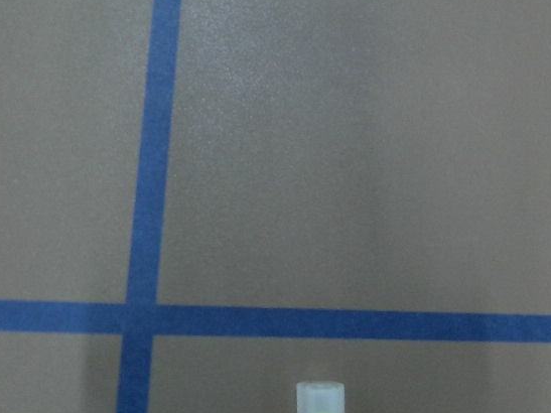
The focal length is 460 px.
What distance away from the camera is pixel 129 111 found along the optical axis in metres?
0.17

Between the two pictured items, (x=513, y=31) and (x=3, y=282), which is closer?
(x=3, y=282)

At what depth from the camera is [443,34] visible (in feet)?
0.62

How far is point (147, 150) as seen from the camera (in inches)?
6.57

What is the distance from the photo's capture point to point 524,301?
173 millimetres

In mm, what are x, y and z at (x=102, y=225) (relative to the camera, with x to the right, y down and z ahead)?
(-60, 6, 161)

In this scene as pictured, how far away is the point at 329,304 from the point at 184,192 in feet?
0.21

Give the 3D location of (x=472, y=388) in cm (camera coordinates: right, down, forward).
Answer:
(7.1, 6.5, 16.5)

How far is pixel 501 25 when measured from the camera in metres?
0.19

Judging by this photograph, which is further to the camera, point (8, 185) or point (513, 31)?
point (513, 31)

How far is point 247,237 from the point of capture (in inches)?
6.52

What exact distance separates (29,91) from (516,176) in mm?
184

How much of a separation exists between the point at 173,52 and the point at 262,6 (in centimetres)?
3.9

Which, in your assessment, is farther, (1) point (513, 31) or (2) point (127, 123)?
(1) point (513, 31)

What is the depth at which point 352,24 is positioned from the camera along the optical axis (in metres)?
0.18

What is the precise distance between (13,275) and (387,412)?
135mm

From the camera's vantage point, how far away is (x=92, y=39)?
171mm

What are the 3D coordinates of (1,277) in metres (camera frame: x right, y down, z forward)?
(-0.091, 0.023, 0.154)

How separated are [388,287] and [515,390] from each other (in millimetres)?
60

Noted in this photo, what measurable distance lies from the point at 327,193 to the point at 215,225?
0.04 metres

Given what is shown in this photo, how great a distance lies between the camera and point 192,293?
6.30 inches
